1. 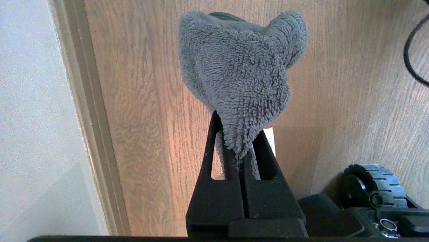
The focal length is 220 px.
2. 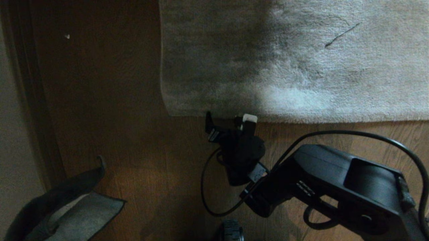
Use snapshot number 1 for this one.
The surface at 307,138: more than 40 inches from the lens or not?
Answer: No
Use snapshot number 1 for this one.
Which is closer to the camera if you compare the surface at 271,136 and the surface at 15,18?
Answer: The surface at 15,18 is nearer.
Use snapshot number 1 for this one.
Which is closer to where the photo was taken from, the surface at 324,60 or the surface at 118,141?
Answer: The closer one is the surface at 324,60.
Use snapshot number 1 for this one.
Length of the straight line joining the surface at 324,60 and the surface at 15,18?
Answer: It's about 20.5 inches.
